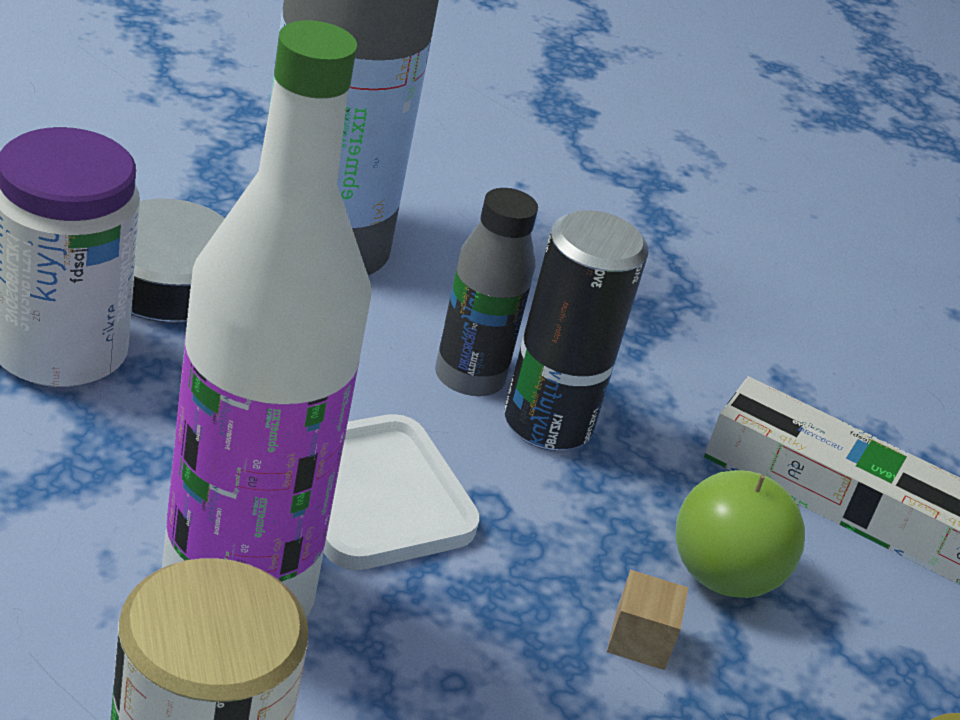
Q1. Does the gap between the lens and the bottle seen at [489, 295] exceed 1200 millimetres? Write 1 for yes and 0 for no.
A1. 0

Q2. From this vantage point, how far off is the jar seen at [66, 255]? Write numbers in words.
A2. Eight hundred forty-six millimetres.

Q3. How far back from the lens is pixel [169, 379]? Write numbers in words.
A3. Nine hundred twenty-nine millimetres.

Q4. How much is the distance from the jar seen at [66, 255] to the bottle seen at [489, 295]? Write numbers in words.
A4. Two hundred thirty millimetres.

Q5. farther from camera: pixel [420, 143] or the cube seen at [647, 620]?
A5. Pixel [420, 143].

Q6. Quick sanity check: pixel [174, 541] more than 1900 millimetres out from the camera? Write 1 for yes and 0 for no.
A6. 0

Q7. Pixel [751, 298] is how far from the camera? Write numbers in words.
A7. One thousand one hundred five millimetres.

Q8. Depth of pixel [151, 236] minus depth of pixel [231, 513]? Write numbers in words.
A8. Two hundred thirty-four millimetres.

